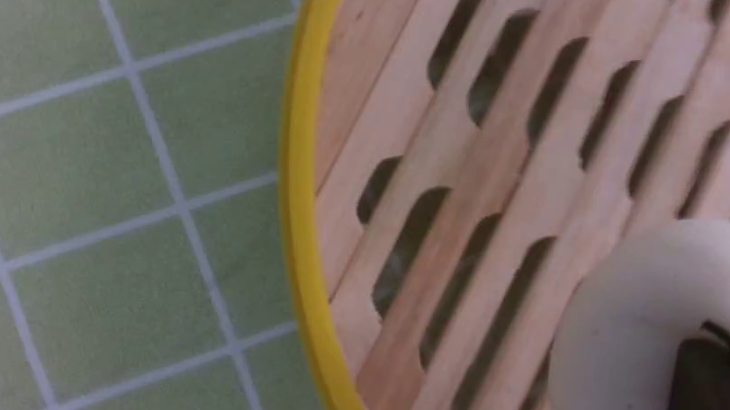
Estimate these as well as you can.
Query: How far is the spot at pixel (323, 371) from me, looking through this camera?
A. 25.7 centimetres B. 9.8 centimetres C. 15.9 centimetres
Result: C. 15.9 centimetres
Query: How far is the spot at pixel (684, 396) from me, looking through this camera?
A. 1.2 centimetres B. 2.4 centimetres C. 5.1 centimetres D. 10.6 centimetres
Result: D. 10.6 centimetres
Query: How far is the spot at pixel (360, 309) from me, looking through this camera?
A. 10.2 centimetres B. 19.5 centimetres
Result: B. 19.5 centimetres
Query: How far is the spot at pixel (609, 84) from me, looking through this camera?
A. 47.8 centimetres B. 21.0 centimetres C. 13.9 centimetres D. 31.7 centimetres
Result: B. 21.0 centimetres
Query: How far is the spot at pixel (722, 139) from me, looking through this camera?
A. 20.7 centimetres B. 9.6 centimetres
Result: A. 20.7 centimetres
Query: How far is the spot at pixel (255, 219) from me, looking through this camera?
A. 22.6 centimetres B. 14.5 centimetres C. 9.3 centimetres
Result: A. 22.6 centimetres
